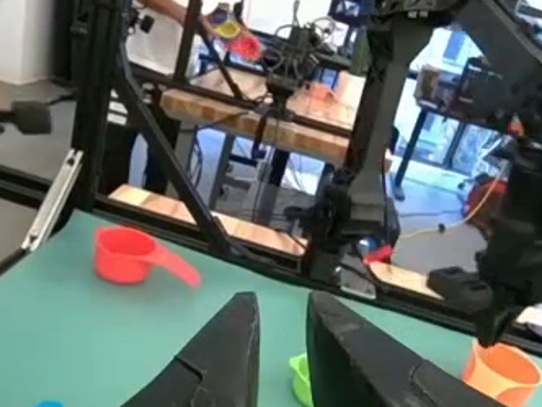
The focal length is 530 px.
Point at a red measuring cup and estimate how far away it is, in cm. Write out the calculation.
Location: (128, 250)
Edges: (97, 254), (181, 258)
Apparent size = sqrt((181 - 97)^2 + (258 - 254)^2) = 84 px
Actual size: about 10.9 cm
Distance = focal length * actual size / apparent size = 530 * 10.9 / 84 = 68.8 cm
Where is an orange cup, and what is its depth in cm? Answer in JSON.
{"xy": [502, 371], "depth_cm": 67.0}
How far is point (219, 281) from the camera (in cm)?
73.1
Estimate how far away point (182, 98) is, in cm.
180.2
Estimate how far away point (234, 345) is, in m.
0.079
